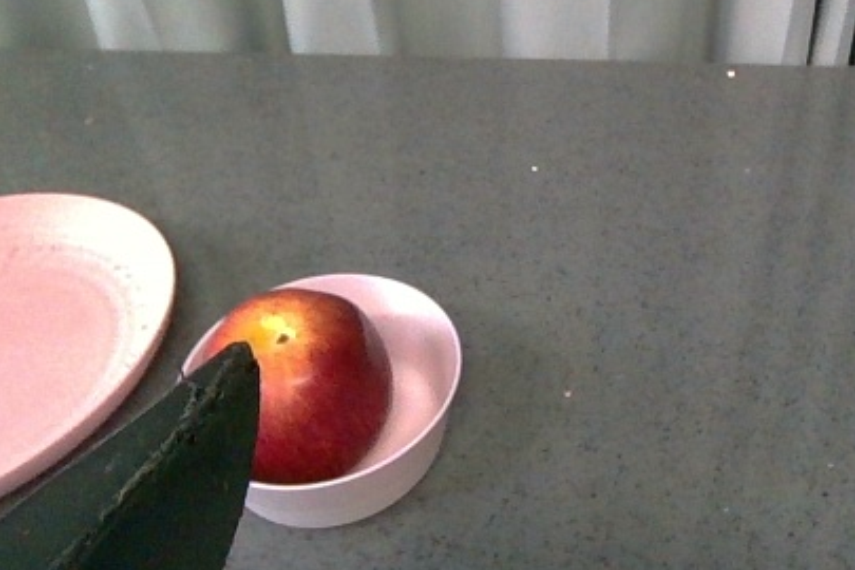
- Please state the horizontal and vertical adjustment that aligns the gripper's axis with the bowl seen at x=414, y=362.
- 6.7 centimetres to the left, then 20.8 centimetres down
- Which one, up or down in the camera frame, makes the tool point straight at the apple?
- down
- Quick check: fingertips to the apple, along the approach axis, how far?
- 16.9 centimetres
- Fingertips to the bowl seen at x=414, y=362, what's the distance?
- 31.6 centimetres
